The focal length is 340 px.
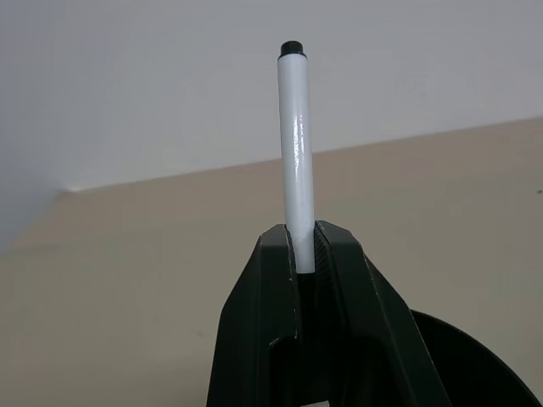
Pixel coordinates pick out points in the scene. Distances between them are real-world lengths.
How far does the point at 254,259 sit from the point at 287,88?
4.9cm

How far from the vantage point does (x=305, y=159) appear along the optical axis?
91 mm

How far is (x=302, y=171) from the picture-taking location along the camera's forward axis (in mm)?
90

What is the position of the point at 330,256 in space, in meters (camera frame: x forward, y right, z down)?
(0.072, 0.013, 0.011)

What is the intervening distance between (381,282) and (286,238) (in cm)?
2.5

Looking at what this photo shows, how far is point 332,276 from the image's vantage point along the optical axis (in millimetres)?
67

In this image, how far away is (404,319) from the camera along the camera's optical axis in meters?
0.060

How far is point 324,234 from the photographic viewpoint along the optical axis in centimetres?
8.1

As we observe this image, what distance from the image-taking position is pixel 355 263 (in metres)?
0.069

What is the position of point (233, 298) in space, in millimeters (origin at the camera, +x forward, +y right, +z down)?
(66, -7, 18)

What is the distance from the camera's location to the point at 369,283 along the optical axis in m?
0.065

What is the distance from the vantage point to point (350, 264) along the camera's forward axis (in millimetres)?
69

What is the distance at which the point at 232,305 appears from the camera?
65mm

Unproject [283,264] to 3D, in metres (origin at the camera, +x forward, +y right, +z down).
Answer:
(0.070, 0.003, 0.012)
